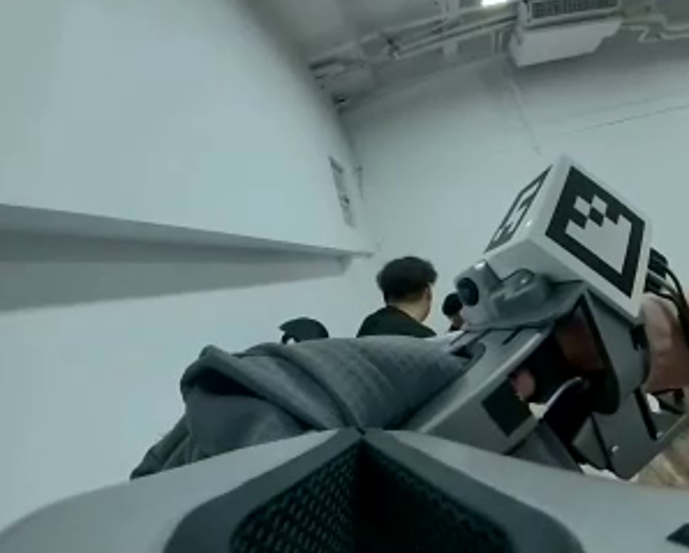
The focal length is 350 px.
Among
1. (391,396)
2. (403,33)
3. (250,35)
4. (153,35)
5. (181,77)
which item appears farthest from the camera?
(403,33)

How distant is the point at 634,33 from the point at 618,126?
97.8 cm

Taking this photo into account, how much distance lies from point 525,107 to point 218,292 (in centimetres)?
326.8

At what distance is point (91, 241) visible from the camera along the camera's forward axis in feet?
2.519

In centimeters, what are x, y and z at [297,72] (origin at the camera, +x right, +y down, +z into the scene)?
(-35.5, -148.0, 231.9)

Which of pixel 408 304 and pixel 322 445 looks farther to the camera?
pixel 408 304

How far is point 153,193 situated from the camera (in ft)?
2.661

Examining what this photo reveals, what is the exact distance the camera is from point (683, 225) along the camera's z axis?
8.407ft

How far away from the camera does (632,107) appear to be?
103.78 inches

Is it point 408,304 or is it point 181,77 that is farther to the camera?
point 408,304

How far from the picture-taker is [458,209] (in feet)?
10.419

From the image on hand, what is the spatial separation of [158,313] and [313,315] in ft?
3.633

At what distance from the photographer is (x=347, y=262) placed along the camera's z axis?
2908mm

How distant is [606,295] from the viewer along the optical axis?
12.7cm

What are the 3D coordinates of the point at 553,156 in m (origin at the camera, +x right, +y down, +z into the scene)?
(1.983, -1.133, 2.908)

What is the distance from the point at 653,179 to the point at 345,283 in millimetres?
3121

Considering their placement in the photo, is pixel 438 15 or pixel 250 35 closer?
pixel 250 35

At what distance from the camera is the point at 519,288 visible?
0.159 meters

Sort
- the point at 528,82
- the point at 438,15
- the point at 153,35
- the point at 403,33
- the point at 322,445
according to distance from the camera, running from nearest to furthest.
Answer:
the point at 322,445
the point at 153,35
the point at 438,15
the point at 403,33
the point at 528,82

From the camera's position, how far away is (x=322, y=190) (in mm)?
2226

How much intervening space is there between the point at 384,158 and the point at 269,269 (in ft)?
7.133

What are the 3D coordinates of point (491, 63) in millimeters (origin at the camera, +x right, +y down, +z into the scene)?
(1461, -2126, 2997)

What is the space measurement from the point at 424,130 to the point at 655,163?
7.701 ft
